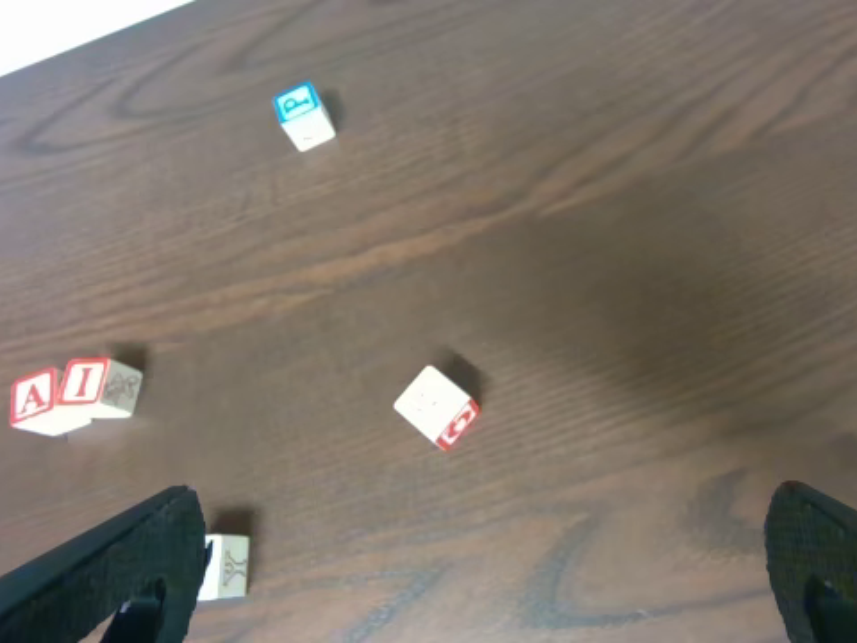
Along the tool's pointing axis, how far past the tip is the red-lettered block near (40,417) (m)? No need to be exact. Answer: about 0.22 m
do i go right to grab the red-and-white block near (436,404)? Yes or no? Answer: no
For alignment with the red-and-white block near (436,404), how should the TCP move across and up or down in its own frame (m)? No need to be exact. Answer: left 0.02 m, down 0.09 m
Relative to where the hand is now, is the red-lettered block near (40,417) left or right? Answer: left
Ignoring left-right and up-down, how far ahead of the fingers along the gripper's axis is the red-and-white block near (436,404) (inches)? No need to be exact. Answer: about 7 in
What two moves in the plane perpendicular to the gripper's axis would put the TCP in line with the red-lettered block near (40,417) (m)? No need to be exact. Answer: left 0.27 m, down 0.13 m
